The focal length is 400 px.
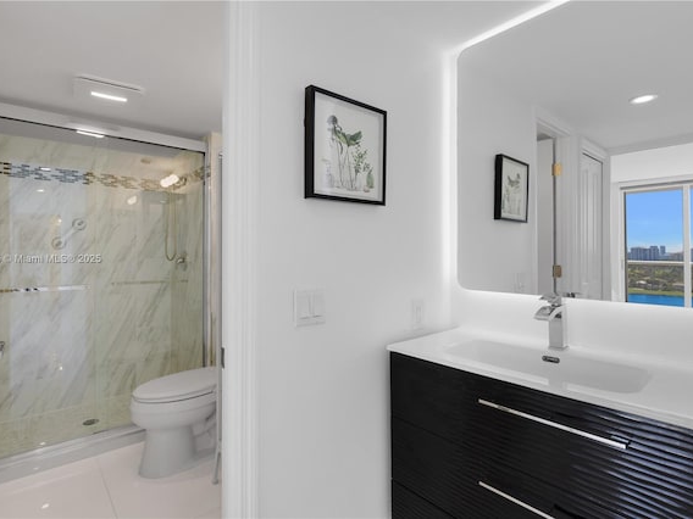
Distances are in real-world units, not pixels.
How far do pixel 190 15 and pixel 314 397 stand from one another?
1.58 meters

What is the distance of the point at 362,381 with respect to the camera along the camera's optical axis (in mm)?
1553

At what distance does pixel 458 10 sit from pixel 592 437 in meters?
1.56

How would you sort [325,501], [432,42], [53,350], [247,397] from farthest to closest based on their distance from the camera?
1. [53,350]
2. [432,42]
3. [325,501]
4. [247,397]

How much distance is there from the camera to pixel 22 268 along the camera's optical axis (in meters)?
2.58

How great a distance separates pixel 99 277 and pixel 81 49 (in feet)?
5.25

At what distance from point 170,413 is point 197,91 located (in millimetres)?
1898

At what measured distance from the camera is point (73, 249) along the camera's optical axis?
9.00ft

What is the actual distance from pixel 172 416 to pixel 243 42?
2.04 m

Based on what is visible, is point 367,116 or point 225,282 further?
point 367,116

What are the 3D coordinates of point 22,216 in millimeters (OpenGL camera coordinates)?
(-2120, 283, -2569)

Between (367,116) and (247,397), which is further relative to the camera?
(367,116)

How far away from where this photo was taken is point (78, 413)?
270 cm

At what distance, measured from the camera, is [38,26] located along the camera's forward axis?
1.66 meters

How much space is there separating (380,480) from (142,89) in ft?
7.86

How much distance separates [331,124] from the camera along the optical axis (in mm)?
1403

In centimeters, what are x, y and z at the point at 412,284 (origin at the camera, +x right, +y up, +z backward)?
(29, -11, -176)

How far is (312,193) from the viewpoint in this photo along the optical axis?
4.38 ft

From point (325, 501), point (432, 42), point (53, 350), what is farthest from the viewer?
point (53, 350)

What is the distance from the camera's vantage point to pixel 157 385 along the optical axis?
2.45 meters

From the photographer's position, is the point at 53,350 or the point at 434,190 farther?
the point at 53,350

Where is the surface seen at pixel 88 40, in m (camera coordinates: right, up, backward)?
(-1.17, 0.99, -1.78)

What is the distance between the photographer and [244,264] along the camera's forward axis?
120 cm
